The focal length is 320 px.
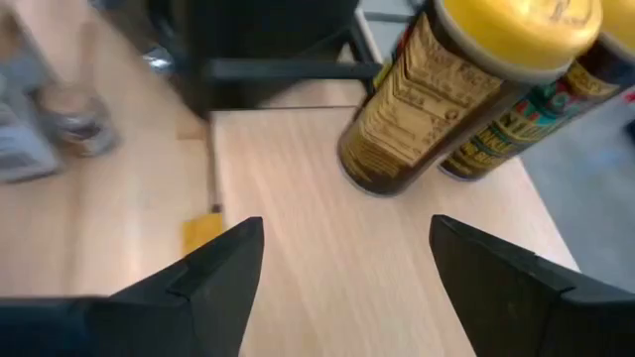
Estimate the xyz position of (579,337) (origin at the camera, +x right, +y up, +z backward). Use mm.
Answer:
(44, -27, -53)

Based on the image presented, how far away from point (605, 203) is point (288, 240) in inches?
80.39

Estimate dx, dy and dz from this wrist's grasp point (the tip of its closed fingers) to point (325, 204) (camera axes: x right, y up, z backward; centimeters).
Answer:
(-0.5, 0.5, -5.6)

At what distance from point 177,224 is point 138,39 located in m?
0.189

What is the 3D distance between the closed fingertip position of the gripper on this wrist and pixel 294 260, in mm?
49

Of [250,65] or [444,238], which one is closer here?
[444,238]

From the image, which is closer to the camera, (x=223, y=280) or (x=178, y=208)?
(x=223, y=280)

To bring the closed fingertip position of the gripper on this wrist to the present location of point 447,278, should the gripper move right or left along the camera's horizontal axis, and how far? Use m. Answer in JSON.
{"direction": "right", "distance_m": 0.028}

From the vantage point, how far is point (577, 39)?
0.305 ft

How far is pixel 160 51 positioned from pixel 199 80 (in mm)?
48

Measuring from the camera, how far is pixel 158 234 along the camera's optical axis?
27.6cm

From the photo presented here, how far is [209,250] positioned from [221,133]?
0.333ft

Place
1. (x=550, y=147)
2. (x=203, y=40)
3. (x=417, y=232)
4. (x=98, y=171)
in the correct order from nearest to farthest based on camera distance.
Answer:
1. (x=417, y=232)
2. (x=203, y=40)
3. (x=98, y=171)
4. (x=550, y=147)

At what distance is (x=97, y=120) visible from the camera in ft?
0.859

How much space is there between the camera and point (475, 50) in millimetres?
95

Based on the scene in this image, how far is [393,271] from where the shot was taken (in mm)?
159

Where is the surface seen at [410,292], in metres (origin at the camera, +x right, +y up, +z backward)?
(0.046, -0.055, -0.156)

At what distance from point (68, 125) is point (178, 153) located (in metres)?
0.088

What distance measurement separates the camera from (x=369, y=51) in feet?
1.387

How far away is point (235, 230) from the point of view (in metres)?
0.090

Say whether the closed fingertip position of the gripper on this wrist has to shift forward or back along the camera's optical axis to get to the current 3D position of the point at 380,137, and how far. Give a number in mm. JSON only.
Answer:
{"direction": "forward", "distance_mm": 34}

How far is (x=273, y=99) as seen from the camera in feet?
1.196

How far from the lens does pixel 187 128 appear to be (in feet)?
1.071

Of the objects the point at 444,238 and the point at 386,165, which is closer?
the point at 444,238

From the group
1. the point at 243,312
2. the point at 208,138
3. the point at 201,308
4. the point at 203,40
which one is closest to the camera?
the point at 201,308

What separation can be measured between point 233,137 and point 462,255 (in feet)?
0.407

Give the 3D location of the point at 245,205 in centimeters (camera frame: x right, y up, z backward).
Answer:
(-3.4, -1.3, -15.4)
